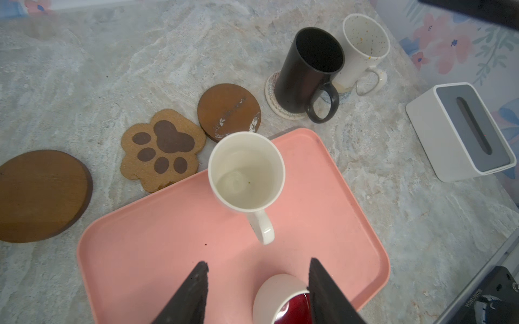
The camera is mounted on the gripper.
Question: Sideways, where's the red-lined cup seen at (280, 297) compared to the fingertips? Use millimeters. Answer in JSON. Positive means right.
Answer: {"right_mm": 25}

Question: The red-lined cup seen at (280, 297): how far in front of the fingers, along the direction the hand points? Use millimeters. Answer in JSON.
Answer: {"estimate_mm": 45}

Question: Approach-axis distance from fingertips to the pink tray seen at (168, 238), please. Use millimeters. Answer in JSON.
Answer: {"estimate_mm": 112}

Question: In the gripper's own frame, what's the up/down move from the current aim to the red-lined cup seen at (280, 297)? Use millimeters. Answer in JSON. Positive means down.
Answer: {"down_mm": 107}

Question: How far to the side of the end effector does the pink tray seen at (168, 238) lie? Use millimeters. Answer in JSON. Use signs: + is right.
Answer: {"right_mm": -116}

